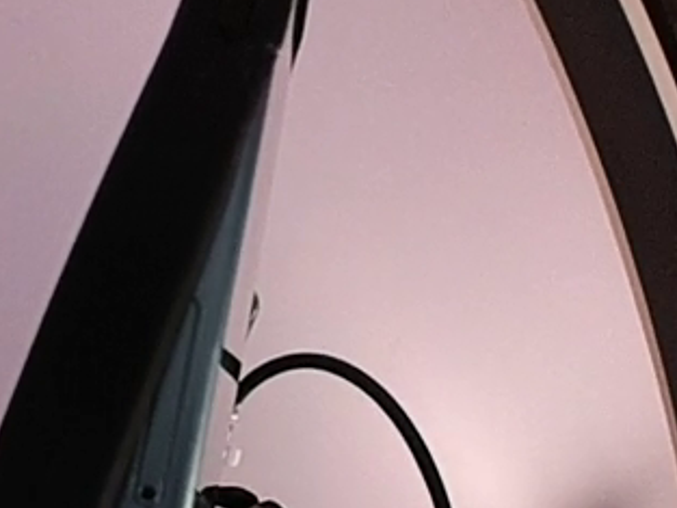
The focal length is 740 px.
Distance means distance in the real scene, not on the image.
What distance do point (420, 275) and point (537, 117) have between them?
0.800 feet

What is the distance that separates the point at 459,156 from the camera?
79.3cm

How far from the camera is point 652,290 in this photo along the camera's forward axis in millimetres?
2716

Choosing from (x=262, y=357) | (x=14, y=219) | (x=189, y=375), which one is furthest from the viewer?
(x=262, y=357)

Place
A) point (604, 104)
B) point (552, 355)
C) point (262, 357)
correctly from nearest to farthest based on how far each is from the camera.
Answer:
point (262, 357), point (552, 355), point (604, 104)

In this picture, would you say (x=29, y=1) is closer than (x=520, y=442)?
Yes

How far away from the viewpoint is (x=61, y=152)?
25.58 inches

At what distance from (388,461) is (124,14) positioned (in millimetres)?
525

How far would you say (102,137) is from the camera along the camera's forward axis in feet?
2.180

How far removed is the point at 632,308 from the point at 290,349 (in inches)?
17.32

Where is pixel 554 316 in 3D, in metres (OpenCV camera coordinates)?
(0.249, 0.067, 0.822)

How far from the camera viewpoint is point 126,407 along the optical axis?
57mm

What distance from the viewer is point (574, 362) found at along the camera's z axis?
82.8 cm

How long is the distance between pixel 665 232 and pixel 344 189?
2.212 m

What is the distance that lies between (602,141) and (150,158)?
286.0cm

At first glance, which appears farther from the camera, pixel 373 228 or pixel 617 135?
pixel 617 135

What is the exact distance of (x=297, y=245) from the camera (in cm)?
72.2

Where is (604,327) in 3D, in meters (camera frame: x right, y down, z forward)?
(0.321, 0.081, 0.846)

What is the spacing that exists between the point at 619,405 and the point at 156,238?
0.883 m

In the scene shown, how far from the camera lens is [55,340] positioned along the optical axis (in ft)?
0.191

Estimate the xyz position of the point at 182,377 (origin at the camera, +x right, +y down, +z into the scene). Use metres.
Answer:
(-0.013, 0.011, 0.061)

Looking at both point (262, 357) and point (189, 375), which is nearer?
point (189, 375)

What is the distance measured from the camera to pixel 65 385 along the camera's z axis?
57mm
